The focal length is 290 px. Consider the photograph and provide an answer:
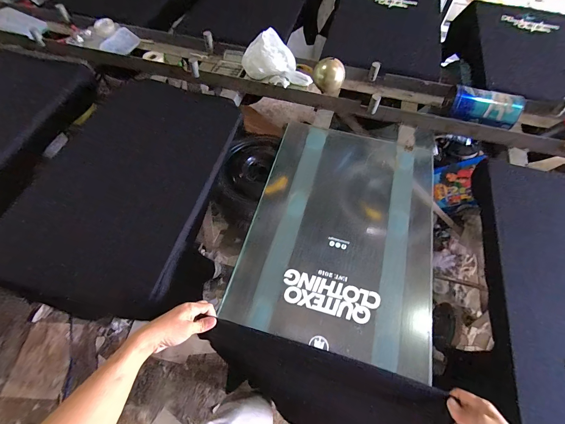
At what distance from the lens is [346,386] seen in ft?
3.083

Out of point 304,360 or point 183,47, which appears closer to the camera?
point 304,360

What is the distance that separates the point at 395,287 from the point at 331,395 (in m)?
0.585

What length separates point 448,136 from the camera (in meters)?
1.349

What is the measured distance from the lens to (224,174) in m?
1.407

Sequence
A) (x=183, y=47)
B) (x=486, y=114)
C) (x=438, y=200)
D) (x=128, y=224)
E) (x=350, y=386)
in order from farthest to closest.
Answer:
(x=128, y=224) > (x=438, y=200) > (x=183, y=47) > (x=350, y=386) > (x=486, y=114)

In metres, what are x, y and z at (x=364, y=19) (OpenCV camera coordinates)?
(0.375, -0.878, 1.314)

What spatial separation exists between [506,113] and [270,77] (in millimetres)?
671

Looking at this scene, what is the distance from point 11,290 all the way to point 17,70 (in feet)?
3.676

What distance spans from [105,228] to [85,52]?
3.056 ft

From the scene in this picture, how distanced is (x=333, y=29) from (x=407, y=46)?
356 mm

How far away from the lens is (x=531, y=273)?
0.594 meters

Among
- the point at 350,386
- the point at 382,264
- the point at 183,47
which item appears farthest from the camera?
the point at 183,47

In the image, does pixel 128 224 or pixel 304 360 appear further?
pixel 128 224

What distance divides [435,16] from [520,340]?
4.168ft

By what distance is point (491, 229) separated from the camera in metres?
0.709

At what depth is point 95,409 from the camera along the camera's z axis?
385 mm

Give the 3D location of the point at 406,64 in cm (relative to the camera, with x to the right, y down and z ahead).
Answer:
(55.0, -65.8, 128.5)

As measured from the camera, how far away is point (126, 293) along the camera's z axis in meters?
1.692

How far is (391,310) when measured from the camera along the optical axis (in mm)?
588

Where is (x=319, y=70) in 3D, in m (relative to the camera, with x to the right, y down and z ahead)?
(0.112, -0.433, 0.887)

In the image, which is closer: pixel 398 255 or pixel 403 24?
pixel 398 255

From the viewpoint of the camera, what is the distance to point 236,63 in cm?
97.9
